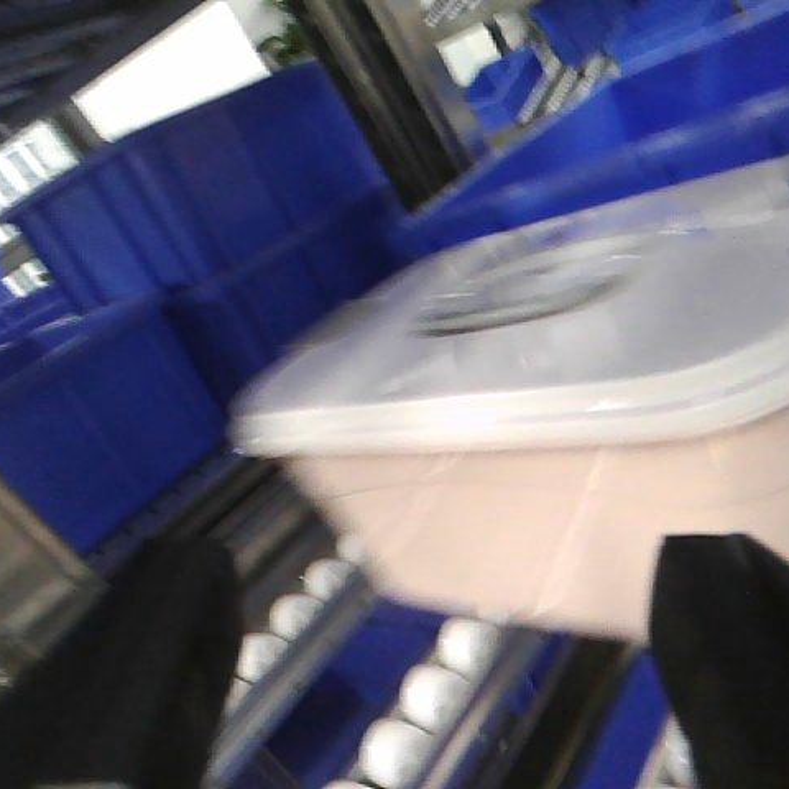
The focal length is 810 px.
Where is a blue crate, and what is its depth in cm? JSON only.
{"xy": [173, 204], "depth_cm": 75.6}
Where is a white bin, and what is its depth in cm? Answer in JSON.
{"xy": [589, 385], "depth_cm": 28.5}
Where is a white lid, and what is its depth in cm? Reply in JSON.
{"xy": [771, 316], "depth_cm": 27.0}
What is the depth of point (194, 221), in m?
0.765
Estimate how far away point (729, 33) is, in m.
0.809
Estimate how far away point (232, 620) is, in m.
0.114
